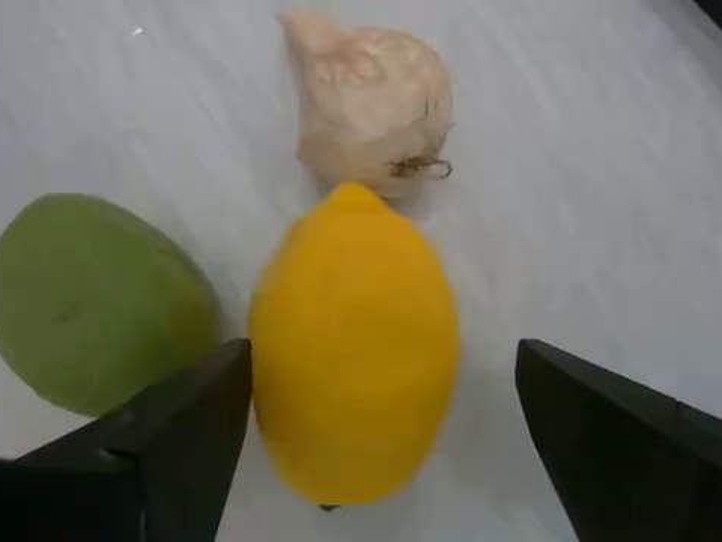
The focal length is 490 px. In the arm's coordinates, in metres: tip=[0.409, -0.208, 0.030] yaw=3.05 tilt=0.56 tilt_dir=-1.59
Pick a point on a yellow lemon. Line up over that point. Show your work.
Yellow lemon: at (355, 354)
Where the gripper would land: (387, 356)
Offset right in the image ≈ -0.007 m
Offset up in the image ≈ 0.000 m
Image right, in the arm's axes = (cos(yaw), sin(yaw)) = (cos(3.05), sin(3.05)) = (-0.996, 0.091)
Image up, in the arm's axes = (-sin(yaw), cos(yaw)) = (-0.091, -0.996)
Move = offset right × image right + offset up × image up = -0.007 × (-0.996, 0.091) + 0.000 × (-0.091, -0.996) = (0.007, -0.001) m
New position = tip + move = (0.409, -0.208) + (0.007, -0.001) = (0.416, -0.209) m
Length of the move = √(0.007² + (-0.001)²) = 0.007 m
Lined up already (within 0.02 m)? 0.007 < 0.02, so yes
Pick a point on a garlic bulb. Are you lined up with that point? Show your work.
Garlic bulb: at (363, 98)
Where the gripper would land: (387, 356)
Offset right in the image ≈ -0.005 m
Offset up in the image ≈ 0.057 m
Image right, in the arm's axes = (cos(yaw), sin(yaw)) = (cos(3.05), sin(3.05)) = (-0.996, 0.091)
Image up, in the arm's axes = (-sin(yaw), cos(yaw)) = (-0.091, -0.996)
Move = offset right × image right + offset up × image up = -0.005 × (-0.996, 0.091) + 0.057 × (-0.091, -0.996) = (0.000, -0.057) m
New position = tip + move = (0.409, -0.208) + (0.000, -0.057) = (0.409, -0.265) m
Length of the move = √(0.000² + (-0.057)²) = 0.057 m
Lined up (within 0.02 m)? 0.057 ≥ 0.02, so no
